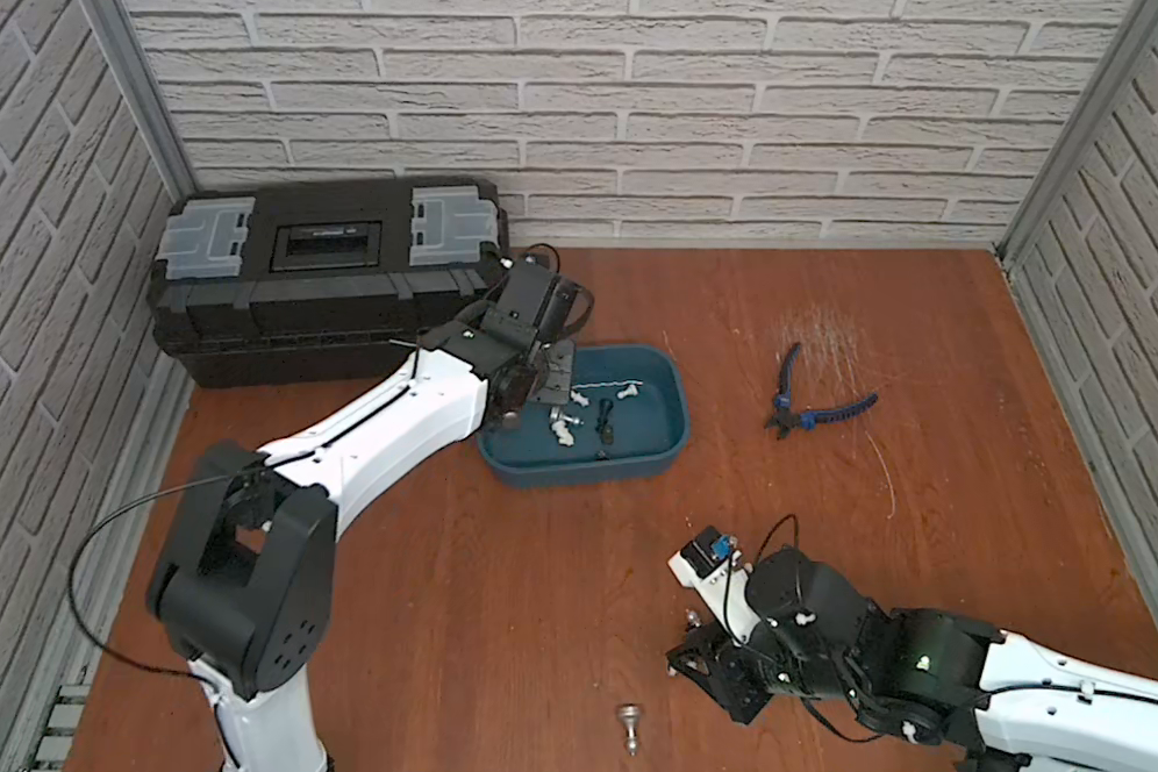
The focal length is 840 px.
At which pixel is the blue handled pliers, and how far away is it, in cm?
(784, 419), 103.2 cm
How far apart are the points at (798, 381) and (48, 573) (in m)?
0.890
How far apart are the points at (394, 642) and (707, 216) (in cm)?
72.0
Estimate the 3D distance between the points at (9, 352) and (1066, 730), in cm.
93.3
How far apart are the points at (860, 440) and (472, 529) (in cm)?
48.0
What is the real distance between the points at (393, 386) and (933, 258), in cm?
91.3
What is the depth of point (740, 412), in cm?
104.9
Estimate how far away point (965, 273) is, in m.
1.211
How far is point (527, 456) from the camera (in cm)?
100.2
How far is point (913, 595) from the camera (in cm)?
91.0
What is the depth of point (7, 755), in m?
0.840
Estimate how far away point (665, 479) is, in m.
0.996
